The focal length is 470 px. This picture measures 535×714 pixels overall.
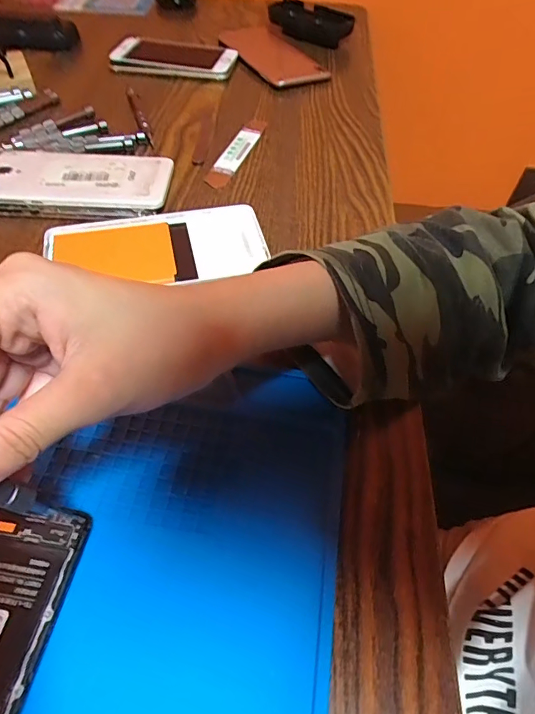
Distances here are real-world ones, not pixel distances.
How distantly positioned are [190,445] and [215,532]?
4.7cm

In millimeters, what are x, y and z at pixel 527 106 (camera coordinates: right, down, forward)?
(374, -360, 672)

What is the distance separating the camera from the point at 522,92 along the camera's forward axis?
63.2 cm

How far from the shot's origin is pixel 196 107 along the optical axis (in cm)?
47.8

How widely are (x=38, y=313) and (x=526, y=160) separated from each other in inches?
35.89

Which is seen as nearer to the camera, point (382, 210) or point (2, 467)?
point (2, 467)

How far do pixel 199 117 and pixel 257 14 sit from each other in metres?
0.31

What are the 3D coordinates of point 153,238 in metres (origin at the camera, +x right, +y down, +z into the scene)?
(-0.083, -0.086, 0.340)

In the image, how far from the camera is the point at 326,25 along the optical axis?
60.2 centimetres

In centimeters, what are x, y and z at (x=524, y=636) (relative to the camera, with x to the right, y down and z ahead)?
(18.3, 19.9, 33.3)

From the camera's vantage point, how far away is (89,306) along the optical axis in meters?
0.16

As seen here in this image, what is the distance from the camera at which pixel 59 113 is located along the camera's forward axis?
1.573ft

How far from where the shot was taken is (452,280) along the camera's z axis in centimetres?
25.5

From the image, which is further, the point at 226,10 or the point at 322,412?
the point at 226,10

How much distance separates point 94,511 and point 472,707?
317 millimetres

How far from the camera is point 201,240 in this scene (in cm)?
34.8

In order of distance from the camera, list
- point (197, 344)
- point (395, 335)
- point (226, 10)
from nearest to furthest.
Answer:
point (197, 344), point (395, 335), point (226, 10)

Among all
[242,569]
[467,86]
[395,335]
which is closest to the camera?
[242,569]

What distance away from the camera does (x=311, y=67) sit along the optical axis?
0.54 metres

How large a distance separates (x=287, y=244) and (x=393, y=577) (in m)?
0.23

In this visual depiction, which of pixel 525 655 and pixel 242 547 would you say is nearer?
pixel 242 547

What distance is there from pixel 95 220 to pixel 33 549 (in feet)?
0.79

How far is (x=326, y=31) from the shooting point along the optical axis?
0.61 meters
